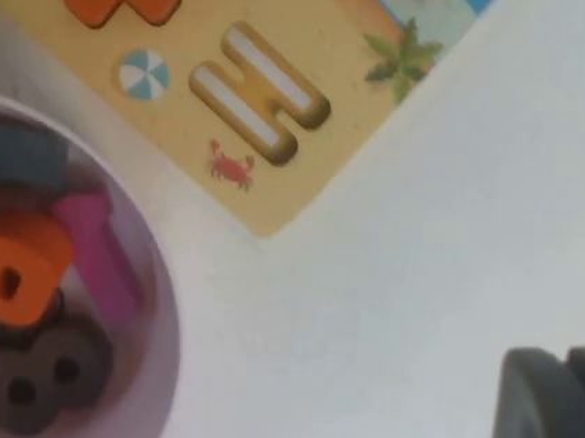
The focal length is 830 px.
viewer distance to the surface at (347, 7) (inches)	9.6
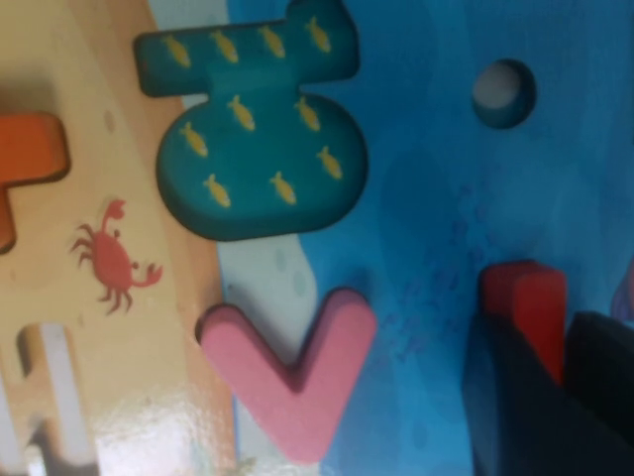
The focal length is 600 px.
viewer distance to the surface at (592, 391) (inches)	4.2
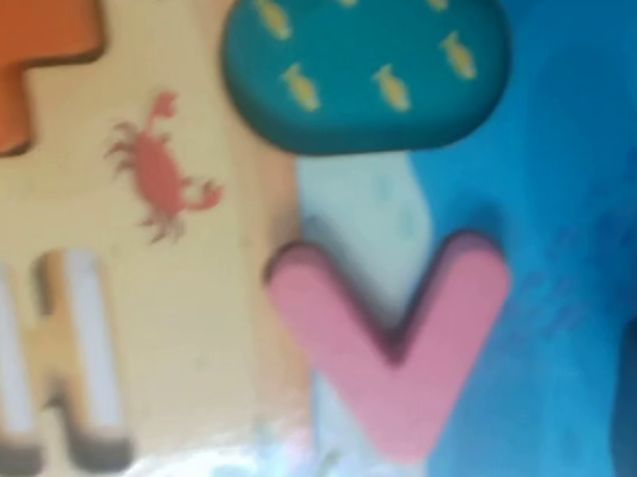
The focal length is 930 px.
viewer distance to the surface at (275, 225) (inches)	5.3
